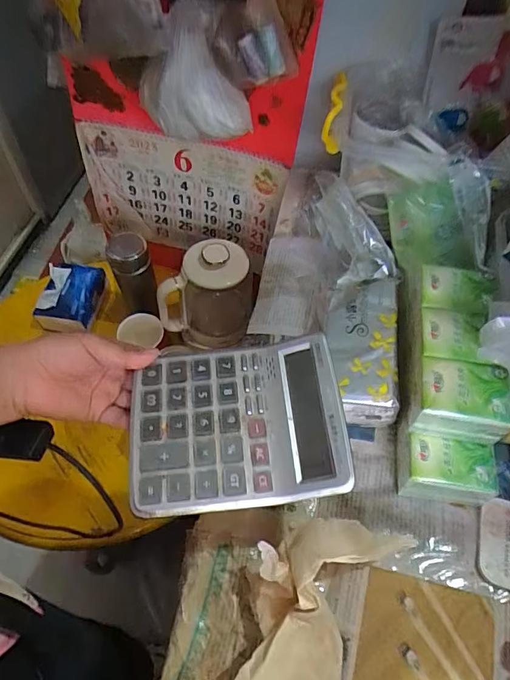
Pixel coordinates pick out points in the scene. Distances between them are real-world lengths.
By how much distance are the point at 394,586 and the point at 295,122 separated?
666 millimetres

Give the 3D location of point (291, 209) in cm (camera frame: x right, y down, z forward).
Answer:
(5.3, -19.0, 66.7)

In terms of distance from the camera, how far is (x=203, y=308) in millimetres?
850

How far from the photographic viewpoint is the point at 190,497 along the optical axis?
33.7 cm

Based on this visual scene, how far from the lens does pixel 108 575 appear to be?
1.100m

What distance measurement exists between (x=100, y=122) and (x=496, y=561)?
0.753 metres

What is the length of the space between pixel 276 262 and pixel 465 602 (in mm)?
428

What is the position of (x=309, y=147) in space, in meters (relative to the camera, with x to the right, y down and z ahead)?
(0.096, -0.339, 0.807)

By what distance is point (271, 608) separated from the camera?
0.373 m

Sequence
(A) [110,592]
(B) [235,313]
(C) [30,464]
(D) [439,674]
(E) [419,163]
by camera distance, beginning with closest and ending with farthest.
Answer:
(D) [439,674] < (E) [419,163] < (C) [30,464] < (B) [235,313] < (A) [110,592]

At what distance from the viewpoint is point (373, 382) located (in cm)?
44.0

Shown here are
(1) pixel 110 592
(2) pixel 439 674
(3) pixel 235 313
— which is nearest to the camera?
(2) pixel 439 674

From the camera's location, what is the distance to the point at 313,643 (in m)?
0.365

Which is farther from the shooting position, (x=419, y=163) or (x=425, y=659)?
(x=419, y=163)

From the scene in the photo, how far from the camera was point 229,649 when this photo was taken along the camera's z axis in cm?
39.2

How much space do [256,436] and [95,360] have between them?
14.6 centimetres

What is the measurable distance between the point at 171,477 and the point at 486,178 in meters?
0.433

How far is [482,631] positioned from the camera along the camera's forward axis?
1.223ft

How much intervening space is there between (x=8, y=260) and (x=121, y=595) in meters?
1.298

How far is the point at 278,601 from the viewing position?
1.217 feet

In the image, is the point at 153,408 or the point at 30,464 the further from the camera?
the point at 30,464

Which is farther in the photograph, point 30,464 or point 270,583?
point 30,464

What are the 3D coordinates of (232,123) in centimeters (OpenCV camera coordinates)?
(-3.1, -29.4, 62.1)
